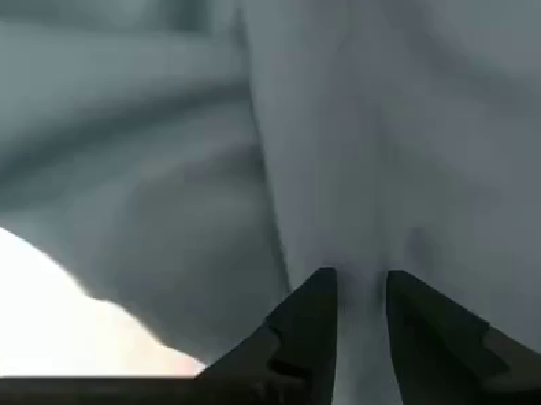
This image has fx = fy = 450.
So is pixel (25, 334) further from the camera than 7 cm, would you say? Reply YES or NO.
YES

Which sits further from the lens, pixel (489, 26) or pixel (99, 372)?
pixel (99, 372)

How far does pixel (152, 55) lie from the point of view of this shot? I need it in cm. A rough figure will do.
13

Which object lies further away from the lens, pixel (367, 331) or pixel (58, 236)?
pixel (58, 236)

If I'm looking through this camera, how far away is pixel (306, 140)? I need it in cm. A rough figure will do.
12

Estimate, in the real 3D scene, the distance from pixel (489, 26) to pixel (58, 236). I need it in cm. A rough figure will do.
14

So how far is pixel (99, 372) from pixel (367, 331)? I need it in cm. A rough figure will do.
10

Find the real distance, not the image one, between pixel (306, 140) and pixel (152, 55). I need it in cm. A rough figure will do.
5

